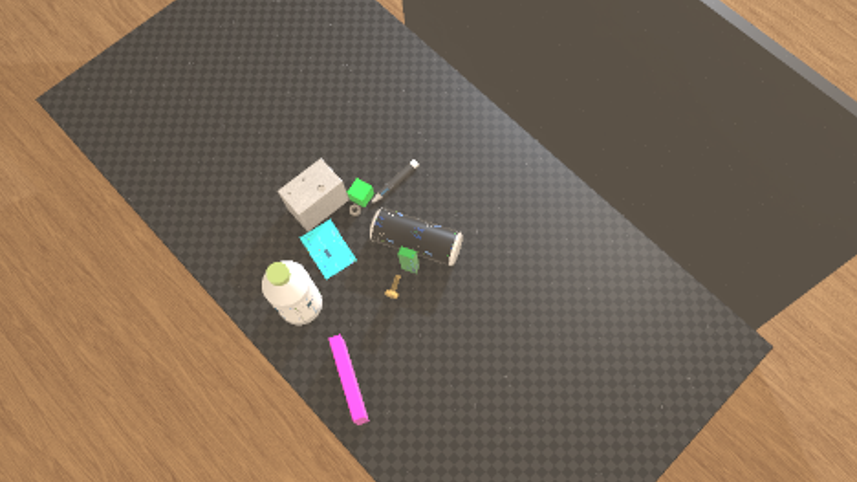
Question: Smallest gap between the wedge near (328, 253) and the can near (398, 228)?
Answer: 3.8cm

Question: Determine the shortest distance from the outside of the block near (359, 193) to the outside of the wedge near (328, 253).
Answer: 4.7cm

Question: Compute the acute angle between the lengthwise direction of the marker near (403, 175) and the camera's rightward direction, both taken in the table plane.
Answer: 45 degrees

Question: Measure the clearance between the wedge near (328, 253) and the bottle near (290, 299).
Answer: 2.0cm

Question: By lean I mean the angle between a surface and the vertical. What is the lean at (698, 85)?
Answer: 0 degrees

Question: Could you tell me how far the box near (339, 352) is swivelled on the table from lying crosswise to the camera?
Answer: 71 degrees

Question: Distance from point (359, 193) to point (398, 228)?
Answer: 9.7cm

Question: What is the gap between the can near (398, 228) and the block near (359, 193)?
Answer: 3.3cm

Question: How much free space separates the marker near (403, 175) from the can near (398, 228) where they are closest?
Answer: 2.9cm

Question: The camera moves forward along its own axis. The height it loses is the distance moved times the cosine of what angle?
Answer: 21 degrees

